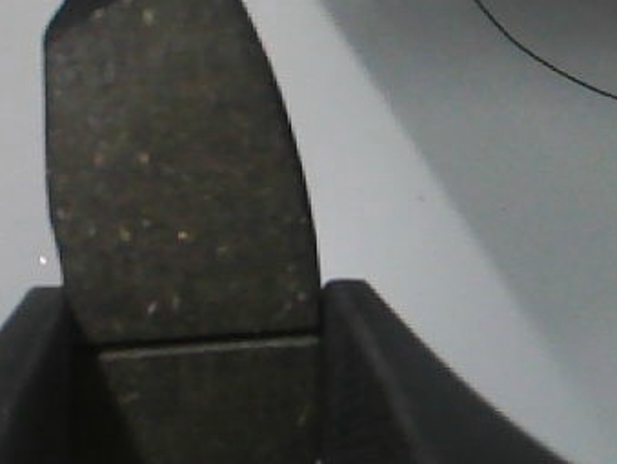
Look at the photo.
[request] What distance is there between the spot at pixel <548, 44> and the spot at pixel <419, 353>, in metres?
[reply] 2.14
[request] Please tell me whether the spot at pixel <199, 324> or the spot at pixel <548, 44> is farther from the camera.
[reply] spot at pixel <548, 44>
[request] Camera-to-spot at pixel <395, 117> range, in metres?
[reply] 1.83
